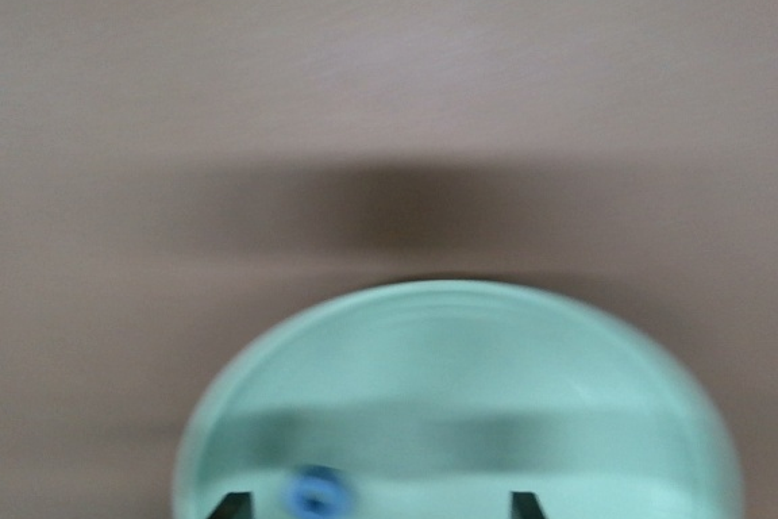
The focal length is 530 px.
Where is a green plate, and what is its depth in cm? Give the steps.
Location: (393, 408)
Endpoints: (178, 455), (734, 455)
Apparent size = 734 - 178 = 556 px
Actual size ~ 21.7 cm
Depth = focal length * actual size / apparent size = 530 * 21.7 / 556 = 20.7 cm
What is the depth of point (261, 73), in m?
0.170
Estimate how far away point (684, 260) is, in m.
0.185
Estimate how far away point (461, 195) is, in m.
0.181
